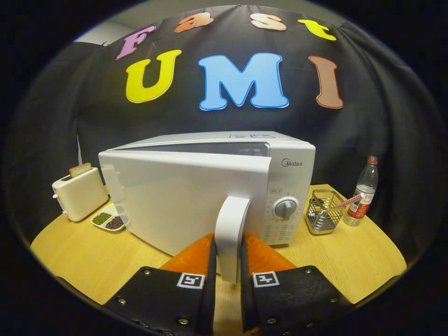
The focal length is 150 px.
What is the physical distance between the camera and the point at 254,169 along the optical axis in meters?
0.12

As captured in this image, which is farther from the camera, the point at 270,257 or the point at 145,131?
the point at 145,131

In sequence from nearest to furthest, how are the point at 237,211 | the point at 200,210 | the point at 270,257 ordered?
the point at 270,257 < the point at 237,211 < the point at 200,210

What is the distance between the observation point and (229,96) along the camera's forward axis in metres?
0.54

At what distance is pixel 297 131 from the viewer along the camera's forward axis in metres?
0.54

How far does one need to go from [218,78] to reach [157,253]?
26.96 inches

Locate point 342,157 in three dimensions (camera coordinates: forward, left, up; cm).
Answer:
(51.3, -50.7, 5.6)

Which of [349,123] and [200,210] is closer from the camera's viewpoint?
[200,210]

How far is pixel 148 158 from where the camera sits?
16.0 cm

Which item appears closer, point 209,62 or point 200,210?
point 200,210

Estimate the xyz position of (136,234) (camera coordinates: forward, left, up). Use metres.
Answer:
(0.286, 0.211, -0.177)

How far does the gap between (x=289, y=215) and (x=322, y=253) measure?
158 mm

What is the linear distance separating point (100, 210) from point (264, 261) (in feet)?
2.11

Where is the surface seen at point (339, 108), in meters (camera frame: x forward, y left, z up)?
(0.455, -0.479, 0.297)

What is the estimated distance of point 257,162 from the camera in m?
0.12

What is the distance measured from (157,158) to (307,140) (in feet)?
1.86

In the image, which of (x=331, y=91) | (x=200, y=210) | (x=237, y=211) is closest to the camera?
(x=237, y=211)

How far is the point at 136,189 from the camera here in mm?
193

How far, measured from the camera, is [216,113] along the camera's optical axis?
565 millimetres

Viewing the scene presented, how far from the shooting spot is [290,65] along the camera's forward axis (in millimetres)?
441

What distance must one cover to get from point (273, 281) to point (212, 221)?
0.328 feet

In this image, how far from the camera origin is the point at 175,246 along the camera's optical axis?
0.21 meters

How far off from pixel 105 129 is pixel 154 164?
757 mm
